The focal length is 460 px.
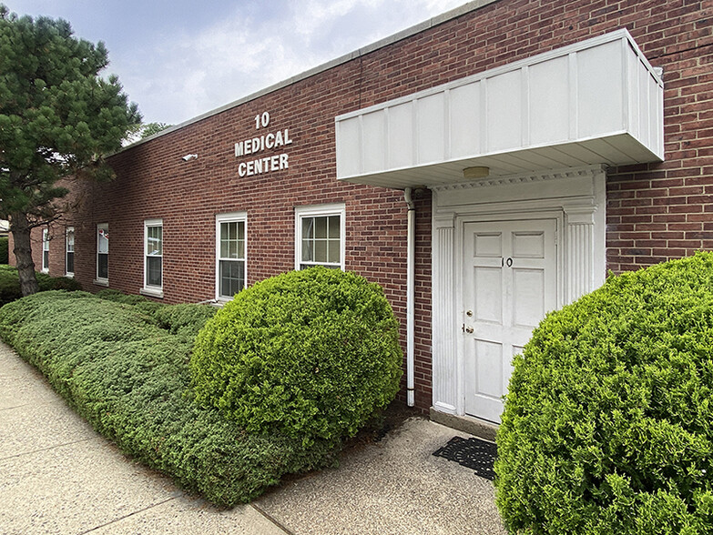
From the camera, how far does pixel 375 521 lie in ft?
10.6

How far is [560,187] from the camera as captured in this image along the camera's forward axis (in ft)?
13.6

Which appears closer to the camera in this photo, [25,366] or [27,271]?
[25,366]

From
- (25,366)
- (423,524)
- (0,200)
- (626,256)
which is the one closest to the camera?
(423,524)

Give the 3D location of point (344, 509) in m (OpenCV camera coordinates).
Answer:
(-0.09, 1.79, 3.39)

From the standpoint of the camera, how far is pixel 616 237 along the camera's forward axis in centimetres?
392

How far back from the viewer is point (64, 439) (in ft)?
15.2

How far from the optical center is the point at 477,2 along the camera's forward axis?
479cm

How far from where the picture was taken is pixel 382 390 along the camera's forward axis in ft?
13.9

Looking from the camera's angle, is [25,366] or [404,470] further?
[25,366]

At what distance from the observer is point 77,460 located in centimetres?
416

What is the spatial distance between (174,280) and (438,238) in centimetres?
689

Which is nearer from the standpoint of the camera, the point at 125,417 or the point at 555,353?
the point at 555,353

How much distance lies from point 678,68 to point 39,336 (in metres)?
8.62

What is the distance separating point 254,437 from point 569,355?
249cm

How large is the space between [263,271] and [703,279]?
620cm

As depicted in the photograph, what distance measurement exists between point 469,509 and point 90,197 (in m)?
13.6

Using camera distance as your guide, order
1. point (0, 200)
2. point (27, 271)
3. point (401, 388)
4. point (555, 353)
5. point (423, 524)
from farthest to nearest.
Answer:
point (27, 271) > point (0, 200) > point (401, 388) > point (423, 524) > point (555, 353)

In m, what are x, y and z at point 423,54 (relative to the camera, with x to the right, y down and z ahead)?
(0.78, -2.48, 5.33)

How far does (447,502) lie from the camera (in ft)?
11.4

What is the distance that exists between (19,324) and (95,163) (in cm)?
454

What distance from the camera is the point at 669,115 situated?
3.67 meters

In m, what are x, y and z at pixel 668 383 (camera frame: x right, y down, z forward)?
(1.24, 0.46, 1.82)
